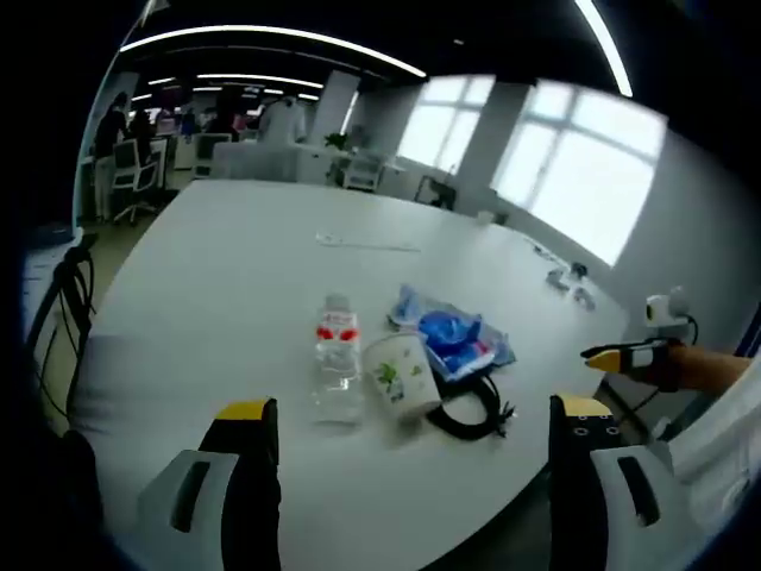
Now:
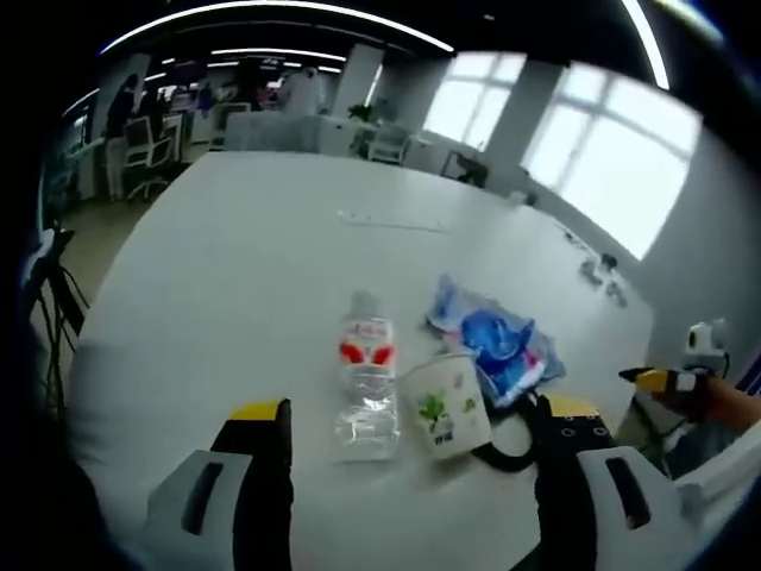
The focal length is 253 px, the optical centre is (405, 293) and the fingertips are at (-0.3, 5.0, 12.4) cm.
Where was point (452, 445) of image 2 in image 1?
[404, 402]
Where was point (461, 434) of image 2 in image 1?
[411, 393]
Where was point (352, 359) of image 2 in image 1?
[324, 337]
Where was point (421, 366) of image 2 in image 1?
[378, 342]
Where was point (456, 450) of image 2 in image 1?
[407, 406]
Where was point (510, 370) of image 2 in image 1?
[461, 355]
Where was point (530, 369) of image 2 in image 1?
[482, 355]
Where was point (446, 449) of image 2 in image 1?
[400, 406]
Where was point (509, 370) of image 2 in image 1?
[460, 355]
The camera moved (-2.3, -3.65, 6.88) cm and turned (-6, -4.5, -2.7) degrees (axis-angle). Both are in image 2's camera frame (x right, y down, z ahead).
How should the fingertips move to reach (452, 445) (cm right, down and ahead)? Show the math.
In image 1: (404, 402)
Lens distortion: too large to triangulate
Depth by eye ~ 16.7 cm
Right of the camera ~ 3.6 cm
Down from the camera ~ 11.7 cm
From the fingertips = (right, down, depth) - fingertips = (3.6, 11.7, 16.7) - (-0.3, 5.0, 12.4) = (3.9, 6.7, 4.3) cm
Between the fingers? no
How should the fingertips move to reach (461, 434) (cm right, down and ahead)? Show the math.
In image 1: (411, 393)
Lens distortion: too large to triangulate
Depth by eye ~ 16.9 cm
Right of the camera ~ 4.4 cm
Down from the camera ~ 10.8 cm
From the fingertips = (right, down, depth) - fingertips = (4.4, 10.8, 16.9) - (-0.3, 5.0, 12.4) = (4.7, 5.8, 4.5) cm
Between the fingers? no
